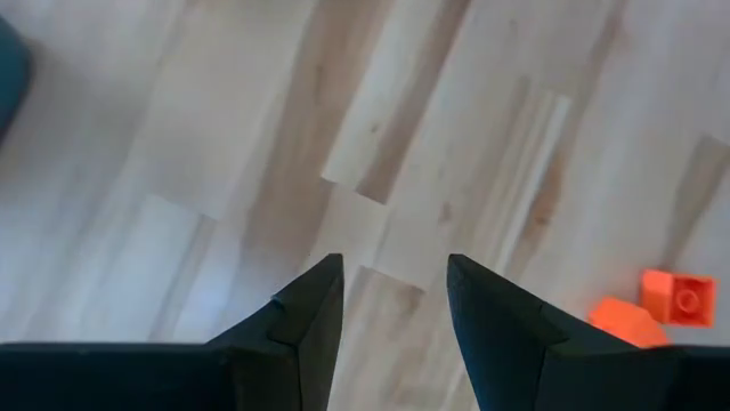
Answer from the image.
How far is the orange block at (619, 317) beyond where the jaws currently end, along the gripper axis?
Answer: 9.3 centimetres ahead.
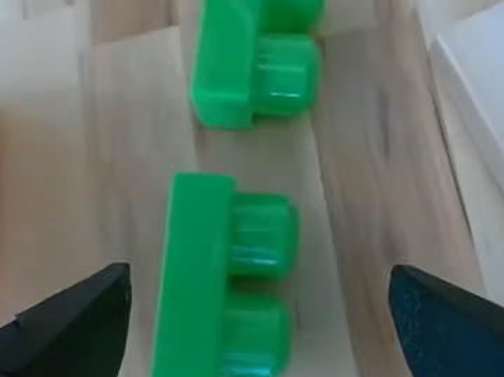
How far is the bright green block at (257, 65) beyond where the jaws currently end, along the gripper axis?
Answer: 5.4 centimetres ahead.
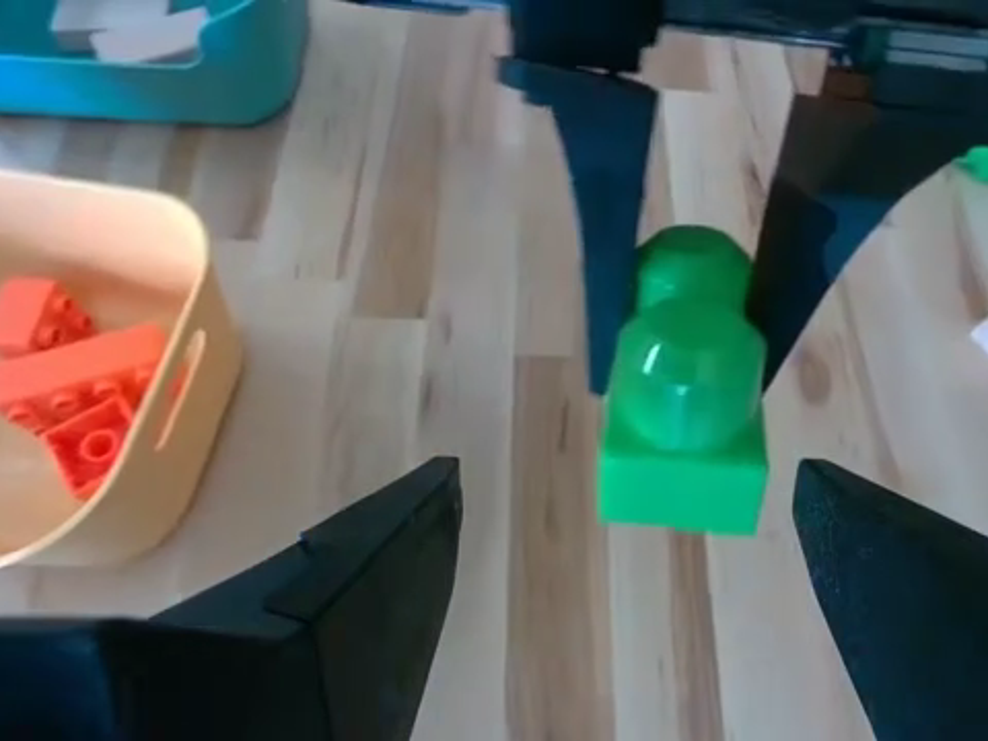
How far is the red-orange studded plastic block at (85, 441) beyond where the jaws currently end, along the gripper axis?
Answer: 14.9 centimetres ahead.
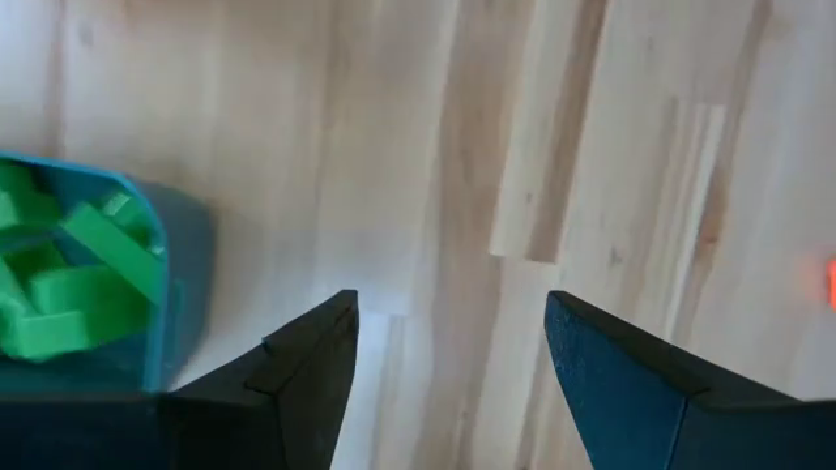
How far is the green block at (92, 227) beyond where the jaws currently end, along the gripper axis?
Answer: 11.8 centimetres ahead.
